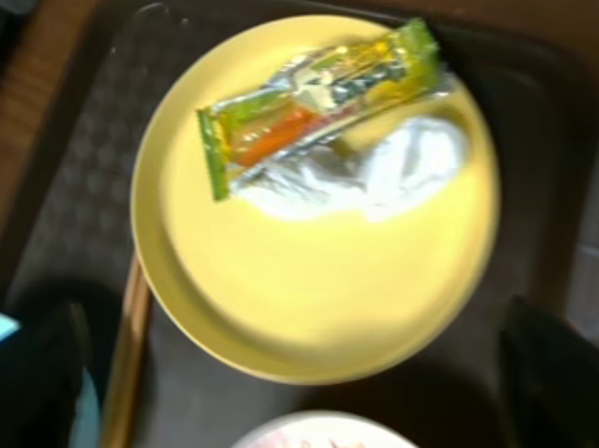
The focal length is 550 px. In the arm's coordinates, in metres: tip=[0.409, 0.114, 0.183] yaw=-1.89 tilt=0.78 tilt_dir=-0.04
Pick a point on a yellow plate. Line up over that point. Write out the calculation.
Yellow plate: at (313, 299)
Spot straight below the gripper: (381, 333)
Offset right in the image ≈ -0.033 m
Offset up in the image ≈ 0.017 m
Image right, in the arm's axes = (cos(yaw), sin(yaw)) = (cos(-1.89), sin(-1.89)) = (-0.314, -0.949)
Image up, in the arm's axes = (-sin(yaw), cos(yaw)) = (0.949, -0.314)
Move = offset right × image right + offset up × image up = -0.033 × (-0.314, -0.949) + 0.017 × (0.949, -0.314) = (0.026, 0.026) m
New position = tip + move = (0.409, 0.114) + (0.026, 0.026) = (0.435, 0.140) m
Distance to move = √(0.026² + 0.026²) = 0.037 m
Lined up before the move (within 0.02 m)? 0.037 ≥ 0.02, so no
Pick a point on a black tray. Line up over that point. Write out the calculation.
Black tray: at (170, 14)
Spot straight below the gripper: (381, 333)
Offset right in the image ≈ -0.121 m
Offset up in the image ≈ 0.190 m
Image right, in the arm's axes = (cos(yaw), sin(yaw)) = (cos(-1.89), sin(-1.89)) = (-0.314, -0.949)
Image up, in the arm's axes = (-sin(yaw), cos(yaw)) = (0.949, -0.314)
Move = offset right × image right + offset up × image up = -0.121 × (-0.314, -0.949) + 0.190 × (0.949, -0.314) = (0.218, 0.055) m
New position = tip + move = (0.409, 0.114) + (0.218, 0.055) = (0.627, 0.169) m
Distance to move = √(0.218² + 0.055²) = 0.225 m
Lined up before the move (within 0.02 m)? 0.225 ≥ 0.02, so no
